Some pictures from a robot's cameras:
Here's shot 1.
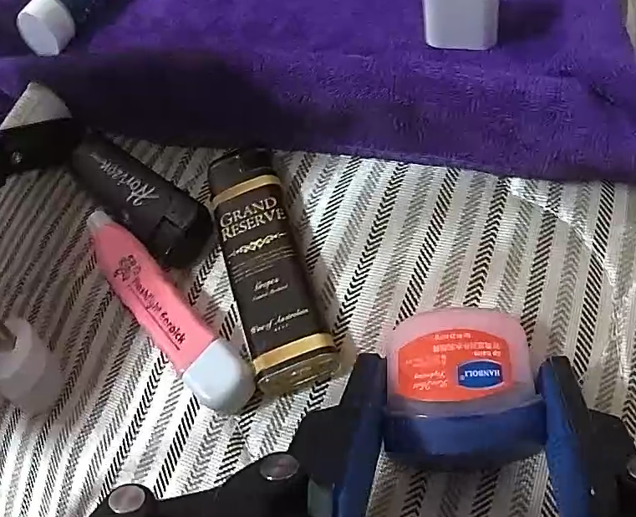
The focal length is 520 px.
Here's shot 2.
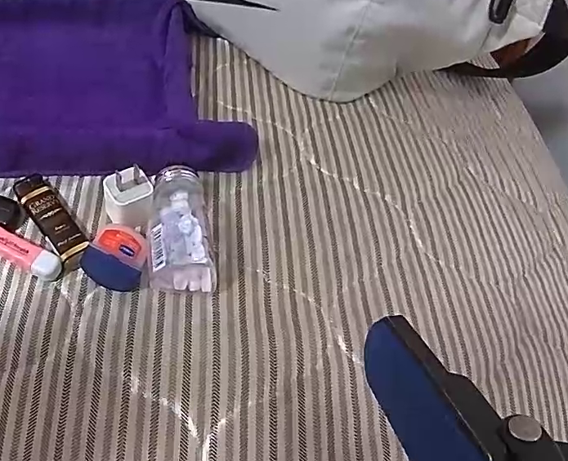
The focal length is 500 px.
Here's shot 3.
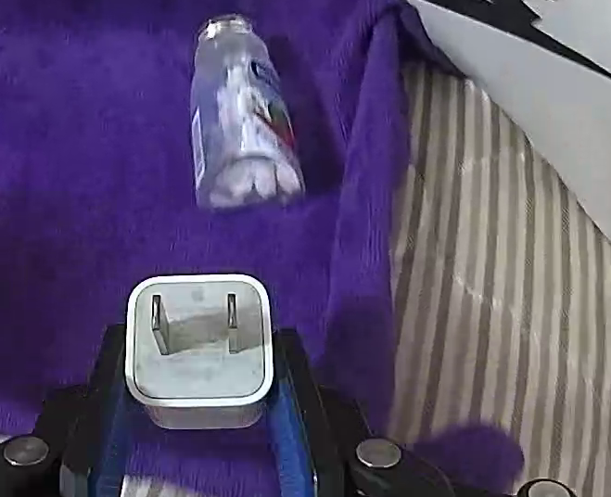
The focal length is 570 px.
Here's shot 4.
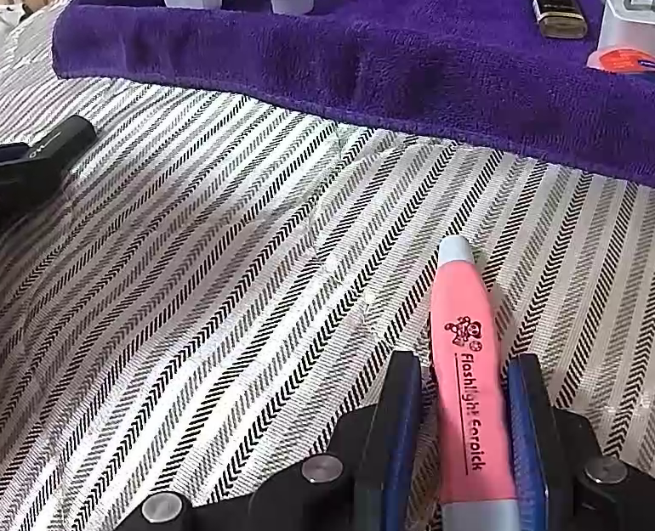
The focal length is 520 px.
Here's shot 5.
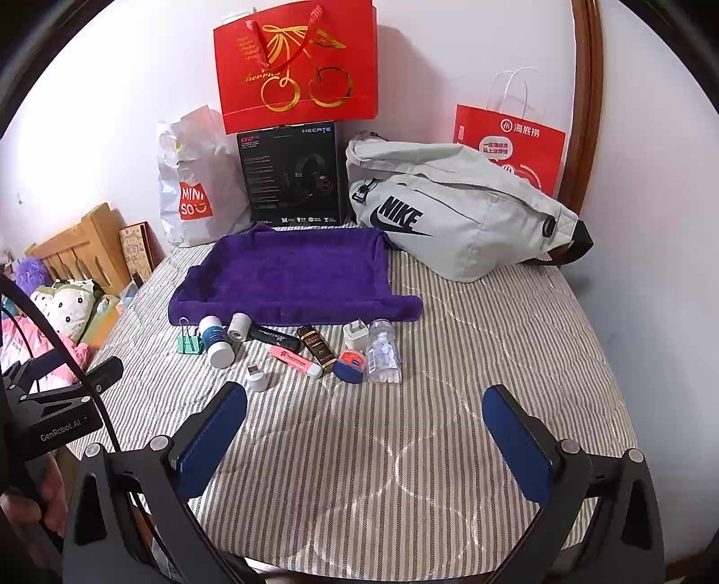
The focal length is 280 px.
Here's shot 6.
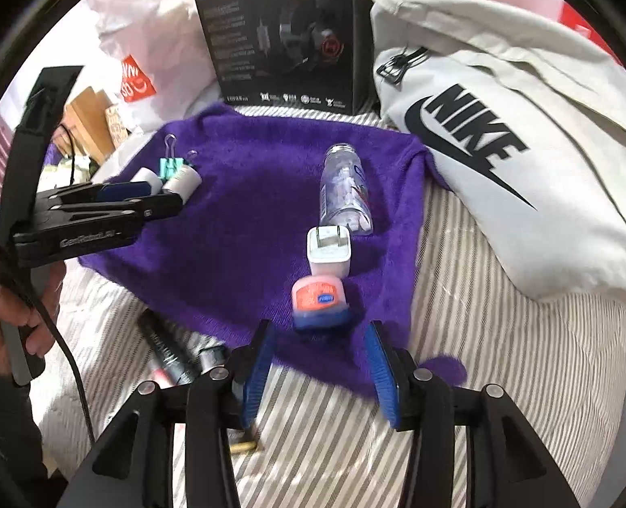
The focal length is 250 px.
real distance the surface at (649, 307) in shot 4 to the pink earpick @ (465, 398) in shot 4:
63 millimetres
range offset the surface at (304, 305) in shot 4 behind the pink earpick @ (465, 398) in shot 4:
36 millimetres
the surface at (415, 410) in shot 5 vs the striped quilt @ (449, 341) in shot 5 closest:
the surface at (415, 410) in shot 5
